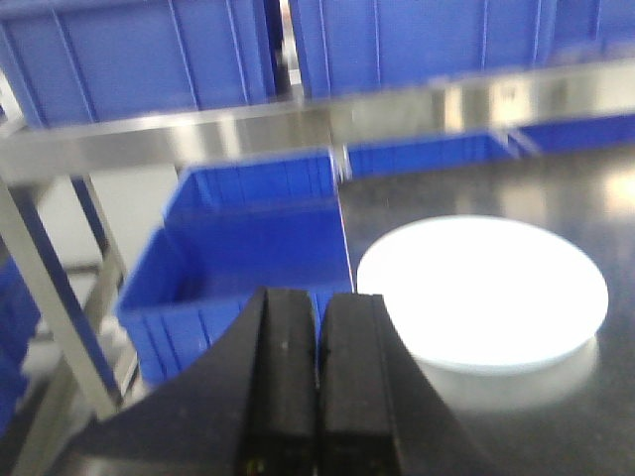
The point at (488,211) or the open blue plastic crate at (248,258): which one is farther away from the camera? -> The open blue plastic crate at (248,258).
Of the two, the point at (453,67) and the point at (431,336), which is closest to the camera? -> The point at (431,336).
Can you tell how far the point at (193,173) is from the camera? -> 1.389 m.
Where along the depth axis is the point at (161,74), counting from the camera? -> 0.614 m.
What's the distance from my viewpoint to the point at (477,459)? -> 0.065 m.
Now find how far the point at (193,173) is from the open blue plastic crate at (248,258). -> 0.347 m.
If I'm looking through this camera, how far away is the point at (278,198)? -> 1.469 m.
